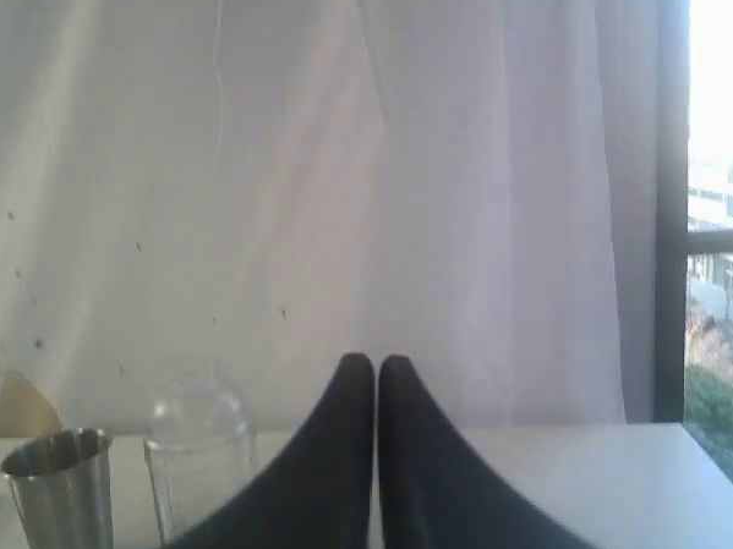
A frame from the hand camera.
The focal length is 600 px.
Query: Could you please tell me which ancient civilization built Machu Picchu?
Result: Machu Picchu was built by the Inca civilization in the fifteenth century.
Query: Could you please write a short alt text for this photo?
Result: A robot gripper faces a white tabletop with a metal cup and a clear domed container near a curtained window.
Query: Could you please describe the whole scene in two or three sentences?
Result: A white surface holds a shiny metal cup and a clear, dome-topped container on the left, with part of a tan object behind the cup. Two dark gripper fingers reach up from the bottom of the view. Behind them hangs a pale curtain, and a window on the right shows greenery and a building outside.
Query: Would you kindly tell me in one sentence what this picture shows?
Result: The picture shows dark gripper fingers in front of a white surface with a metal cup and a clear container, backed by a pale curtain beside a window.
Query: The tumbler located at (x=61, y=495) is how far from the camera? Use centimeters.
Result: The tumbler located at (x=61, y=495) sits about 50.7 cm away.
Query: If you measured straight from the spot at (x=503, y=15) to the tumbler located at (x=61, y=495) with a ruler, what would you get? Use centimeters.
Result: Roughly 65.7 cm.
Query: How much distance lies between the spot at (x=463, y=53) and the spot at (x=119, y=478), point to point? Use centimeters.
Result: My estimate is 66.2 cm.
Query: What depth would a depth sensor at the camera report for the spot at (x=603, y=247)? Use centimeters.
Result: Somewhere near 74.3 cm.
